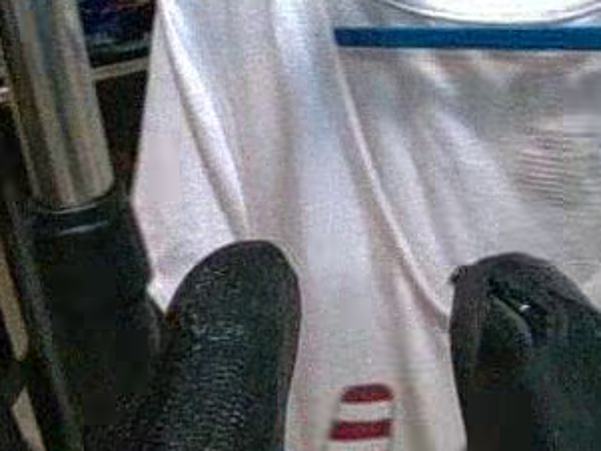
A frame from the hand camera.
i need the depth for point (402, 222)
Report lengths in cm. Point (402, 222) sits about 35 centimetres away.
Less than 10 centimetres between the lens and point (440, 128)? nope
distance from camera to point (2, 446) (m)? Somewhere near 0.98 metres.
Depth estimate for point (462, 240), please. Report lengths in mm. I'd estimate 334 millimetres.
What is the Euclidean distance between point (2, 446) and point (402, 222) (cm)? 79 centimetres
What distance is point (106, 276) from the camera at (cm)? The camera is 23 centimetres from point (106, 276).
